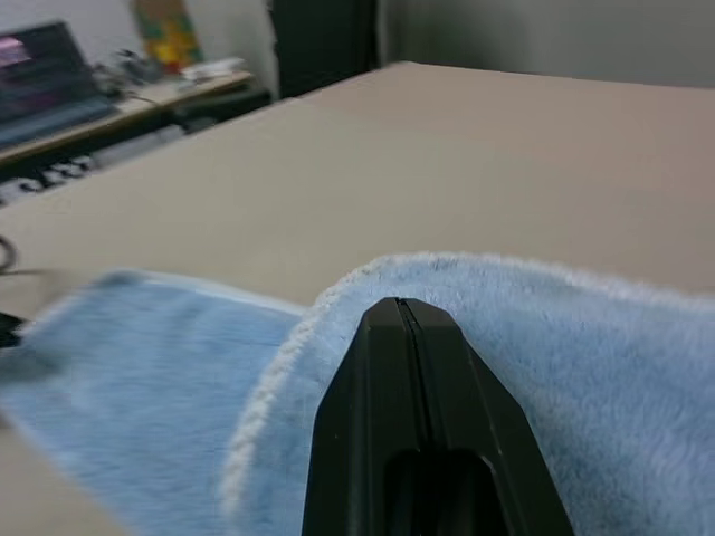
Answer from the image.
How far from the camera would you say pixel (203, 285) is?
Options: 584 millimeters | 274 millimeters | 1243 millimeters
274 millimeters
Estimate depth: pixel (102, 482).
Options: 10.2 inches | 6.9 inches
6.9 inches
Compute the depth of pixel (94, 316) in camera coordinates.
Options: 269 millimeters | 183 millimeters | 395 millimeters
269 millimeters
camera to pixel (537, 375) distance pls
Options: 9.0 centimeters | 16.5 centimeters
9.0 centimeters
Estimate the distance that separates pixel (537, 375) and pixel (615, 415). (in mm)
15 millimeters
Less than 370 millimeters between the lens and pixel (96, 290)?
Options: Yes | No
Yes
